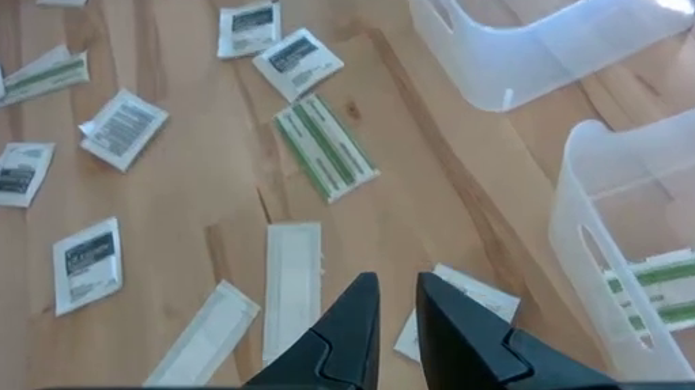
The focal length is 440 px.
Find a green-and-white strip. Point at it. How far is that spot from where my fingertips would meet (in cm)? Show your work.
Where the fingertips would meet: at (405, 296), depth ~ 10.9 cm
Green-and-white strip: at (336, 163), depth ~ 30.5 cm
Ahead = object depth - fingertip depth = 30.5 - 10.9 = 19.6 cm
Right of the fingertips ~ -2.9 cm
Down from the fingertips ~ -5.8 cm
Straight-line distance = sqrt(ahead**2 + right**2 + down**2) = sqrt(19.6**2 + (-2.9)**2 + (-5.8)**2) = 20.6 cm
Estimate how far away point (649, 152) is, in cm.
24.4
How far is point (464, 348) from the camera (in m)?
0.074
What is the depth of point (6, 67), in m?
0.403
